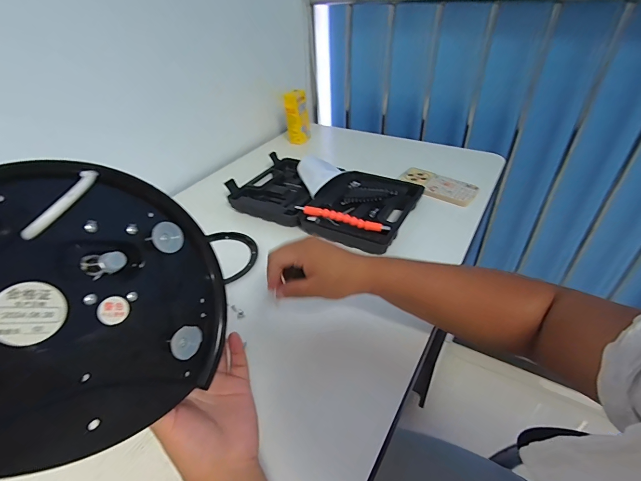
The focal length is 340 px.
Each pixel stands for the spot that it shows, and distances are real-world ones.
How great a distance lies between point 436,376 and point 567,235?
0.74 metres

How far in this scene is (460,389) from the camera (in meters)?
1.05

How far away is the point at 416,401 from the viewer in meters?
1.07

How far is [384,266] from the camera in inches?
14.43

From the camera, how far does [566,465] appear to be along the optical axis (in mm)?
241

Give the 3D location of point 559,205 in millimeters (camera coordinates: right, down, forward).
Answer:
(875, -130, 1256)

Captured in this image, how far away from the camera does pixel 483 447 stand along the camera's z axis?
3.337 feet

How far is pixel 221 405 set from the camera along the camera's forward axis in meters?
0.30

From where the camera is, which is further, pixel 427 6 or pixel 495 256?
pixel 495 256

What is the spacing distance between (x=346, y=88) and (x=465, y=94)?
1.215 ft

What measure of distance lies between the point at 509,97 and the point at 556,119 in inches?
6.24

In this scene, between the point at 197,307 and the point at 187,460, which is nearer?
the point at 187,460

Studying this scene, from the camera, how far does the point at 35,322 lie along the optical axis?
21.5 cm

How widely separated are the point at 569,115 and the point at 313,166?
0.86 metres

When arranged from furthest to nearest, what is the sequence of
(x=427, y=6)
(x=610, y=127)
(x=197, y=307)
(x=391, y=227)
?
(x=610, y=127), (x=427, y=6), (x=391, y=227), (x=197, y=307)

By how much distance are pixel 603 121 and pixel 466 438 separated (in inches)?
40.45

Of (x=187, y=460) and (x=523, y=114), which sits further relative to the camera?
(x=523, y=114)

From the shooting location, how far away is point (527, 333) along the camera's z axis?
37.0cm

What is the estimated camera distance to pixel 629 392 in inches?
9.66

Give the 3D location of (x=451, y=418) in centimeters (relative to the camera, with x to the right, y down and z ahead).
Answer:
(40.4, 54.8, 105.7)

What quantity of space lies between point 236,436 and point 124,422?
8.6 centimetres

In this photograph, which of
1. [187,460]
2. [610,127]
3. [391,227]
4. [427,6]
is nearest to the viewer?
[187,460]

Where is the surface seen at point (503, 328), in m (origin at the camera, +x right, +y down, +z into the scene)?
(0.200, 0.097, 0.376)
